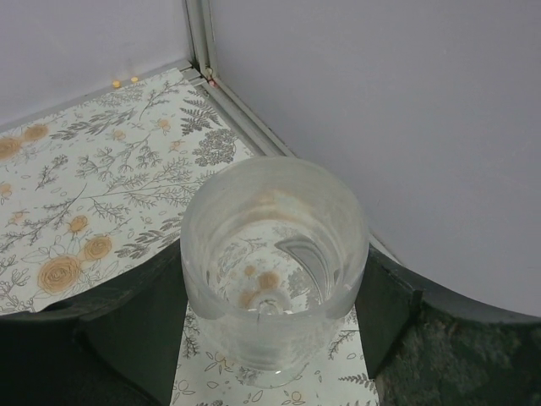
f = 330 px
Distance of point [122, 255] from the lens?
About 335 mm
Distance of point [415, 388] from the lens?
About 81 mm
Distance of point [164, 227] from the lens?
About 354 mm
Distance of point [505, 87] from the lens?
About 205 mm
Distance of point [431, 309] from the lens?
About 73 mm
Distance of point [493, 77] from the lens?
About 208 mm
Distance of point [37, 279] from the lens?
About 317 mm
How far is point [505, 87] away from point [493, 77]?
About 10 mm
